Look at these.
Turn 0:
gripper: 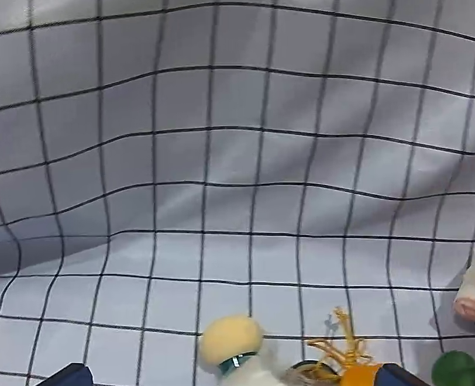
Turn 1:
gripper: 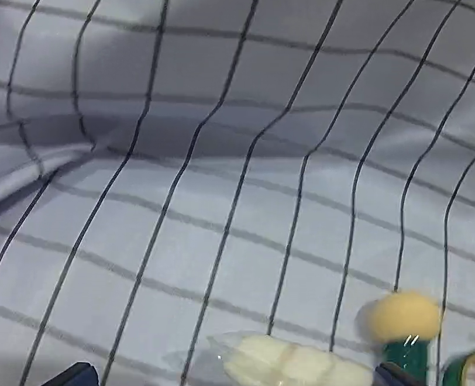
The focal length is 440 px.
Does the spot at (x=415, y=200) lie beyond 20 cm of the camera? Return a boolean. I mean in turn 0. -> true
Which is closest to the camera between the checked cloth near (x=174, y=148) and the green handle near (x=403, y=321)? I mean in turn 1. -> The green handle is closer.
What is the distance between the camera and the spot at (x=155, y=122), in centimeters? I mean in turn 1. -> About 22.8 cm from the camera.
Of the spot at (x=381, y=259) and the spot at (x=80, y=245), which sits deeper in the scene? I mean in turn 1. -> My answer is the spot at (x=381, y=259).
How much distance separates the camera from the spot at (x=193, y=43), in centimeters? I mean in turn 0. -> It's roughly 23.5 cm from the lens.
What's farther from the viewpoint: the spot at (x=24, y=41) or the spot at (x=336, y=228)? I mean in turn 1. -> Looks like the spot at (x=336, y=228).
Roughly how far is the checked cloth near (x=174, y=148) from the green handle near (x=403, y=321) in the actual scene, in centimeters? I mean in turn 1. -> Roughly 15.4 cm in a straight line.
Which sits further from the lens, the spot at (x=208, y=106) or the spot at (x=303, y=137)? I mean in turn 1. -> The spot at (x=303, y=137), I'd say.
